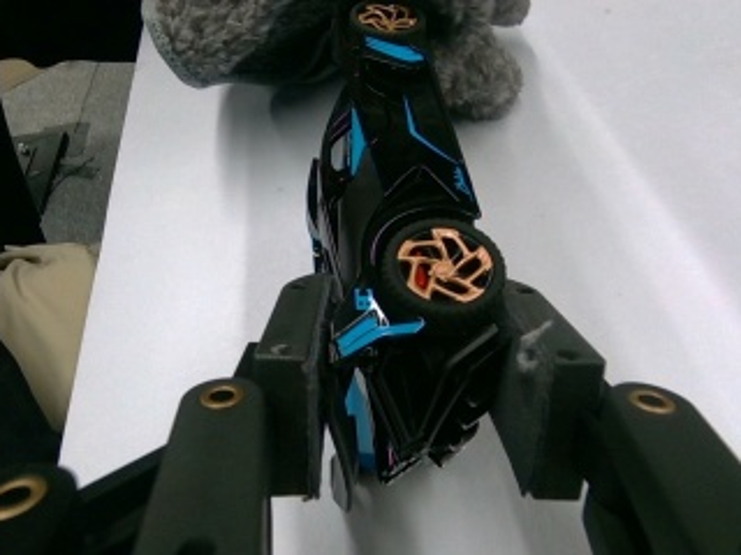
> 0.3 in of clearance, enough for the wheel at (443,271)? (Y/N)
N
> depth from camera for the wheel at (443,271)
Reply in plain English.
3.0 in, roughly.
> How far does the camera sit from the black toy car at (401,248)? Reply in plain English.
Its depth is about 3.1 in.
